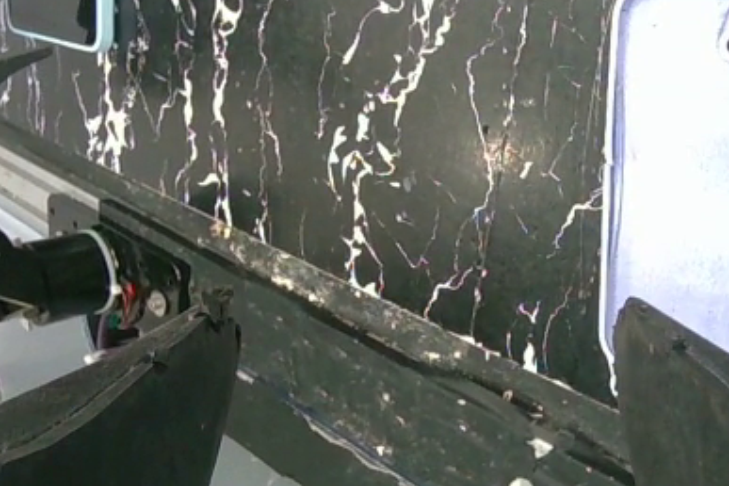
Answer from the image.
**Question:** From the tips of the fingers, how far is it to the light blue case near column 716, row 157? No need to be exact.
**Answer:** 16cm

